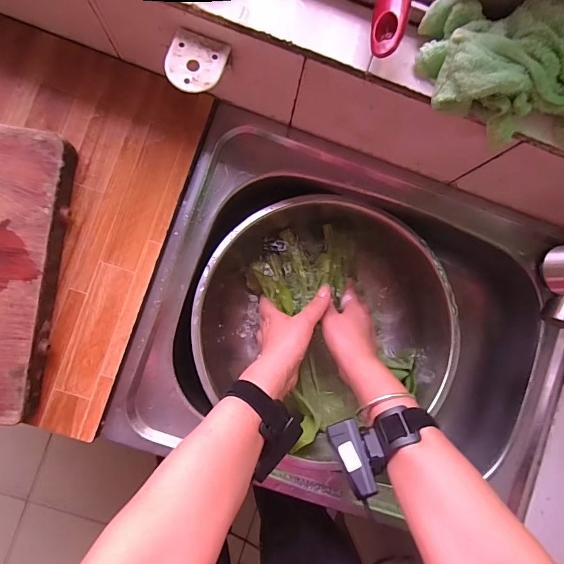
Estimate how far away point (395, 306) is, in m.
0.47
